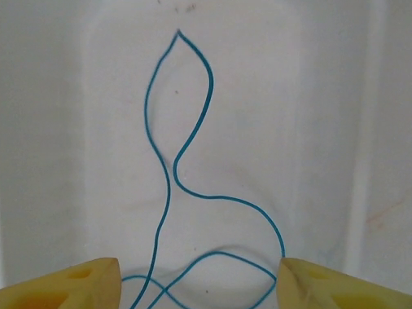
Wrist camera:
Distance from camera to point x=400, y=139: does it exceed 40 centimeters? Answer yes or no.
no
Depth of point x=196, y=292 from the viewer? Answer in a sentence.
From the lens, point x=196, y=292 is about 20.3 centimeters away.
I'd like the distance from the camera to point x=407, y=92. Answer in a sentence.
The camera's distance to point x=407, y=92 comes out to 17.6 centimeters.
I want to know how far point x=37, y=89 is from the camera. Answer in a sentence.
Point x=37, y=89 has a depth from the camera of 16.4 centimeters.
What's the depth of point x=26, y=210 in this frame? Answer in a sentence.
The estimated depth of point x=26, y=210 from the camera is 16.1 centimeters.
